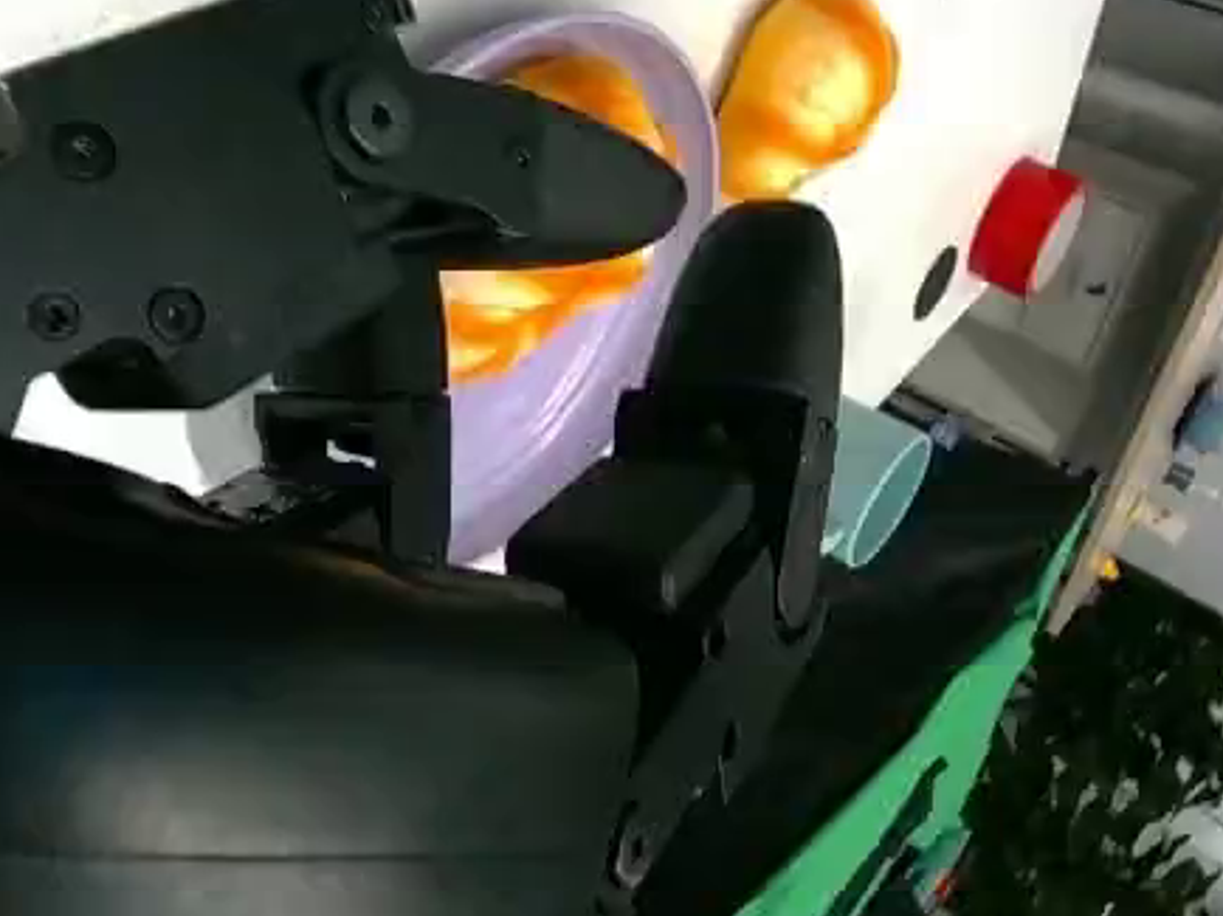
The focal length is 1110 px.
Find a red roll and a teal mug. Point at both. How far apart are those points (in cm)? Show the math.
Red roll: pixel (1024, 232), depth ~ 76.2 cm
Teal mug: pixel (874, 486), depth ~ 52.7 cm
Offset across the image ~ 21.8 cm
Depth offset = 76.2 - 52.7 = 23.5 cm
Straight-line distance = sqrt(offset across the image**2 + depth offset**2) = sqrt(21.8**2 + 23.5**2) = 32.1 cm
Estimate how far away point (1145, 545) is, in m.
2.487
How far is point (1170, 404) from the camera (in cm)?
206.8
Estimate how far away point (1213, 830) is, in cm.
447.0
